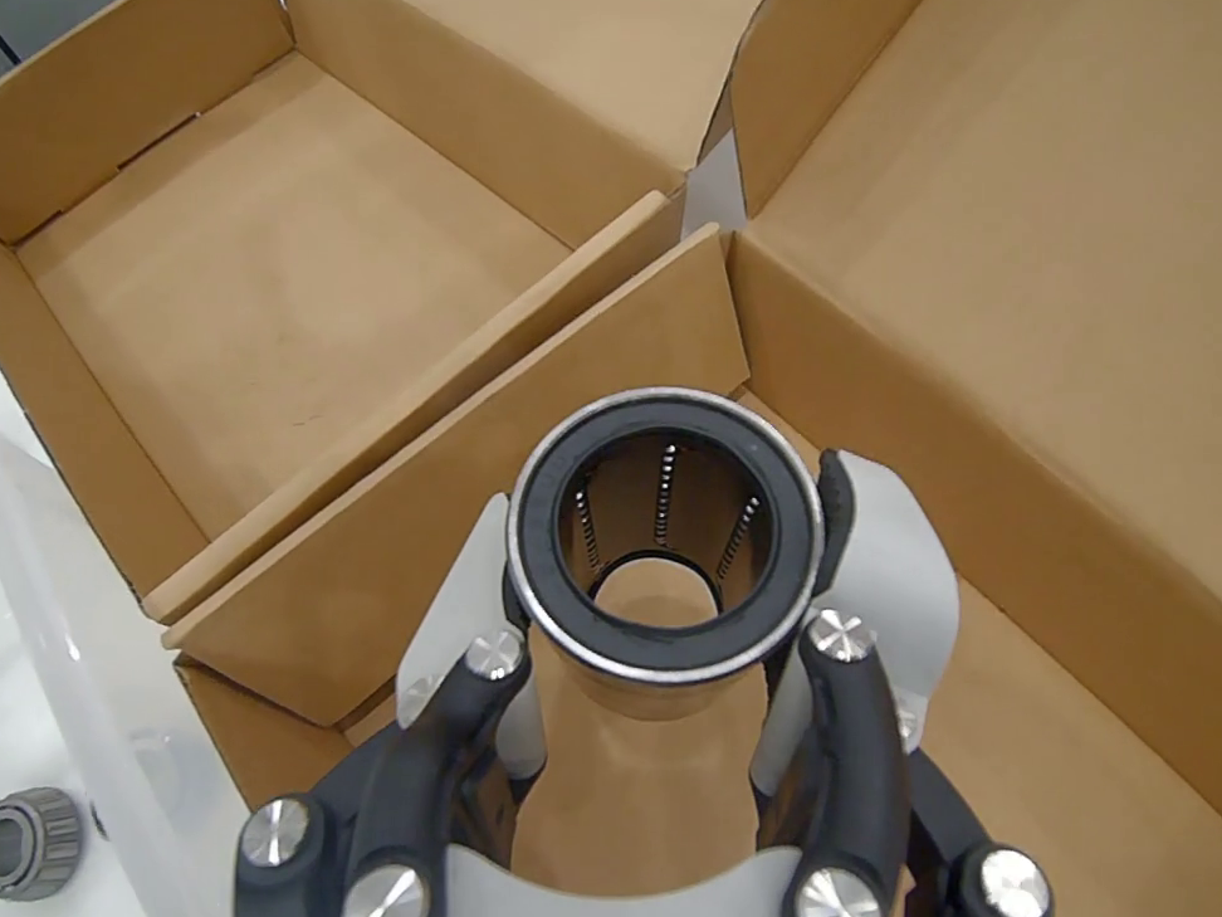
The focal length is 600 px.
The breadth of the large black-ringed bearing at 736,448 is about 2 inches.
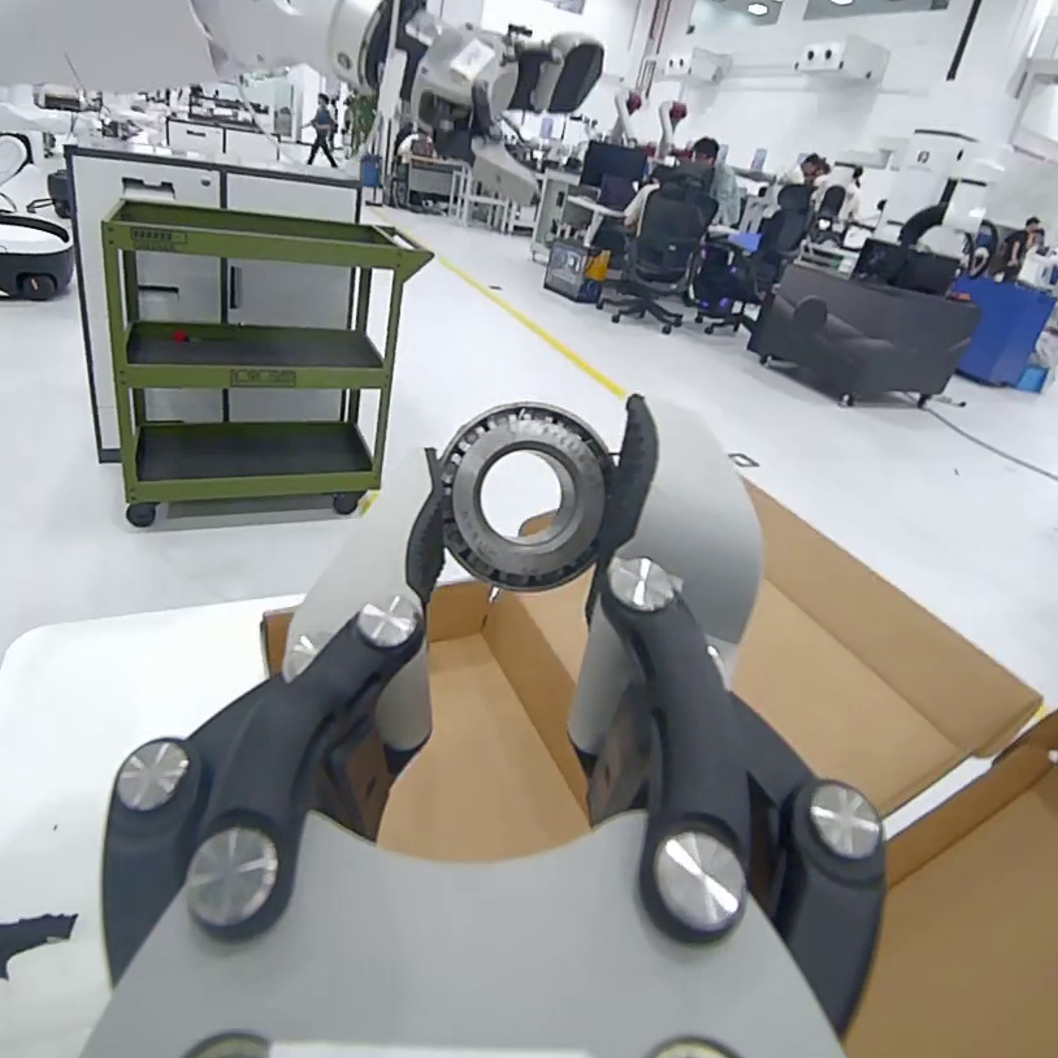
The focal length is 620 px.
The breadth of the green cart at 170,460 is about 25 inches.
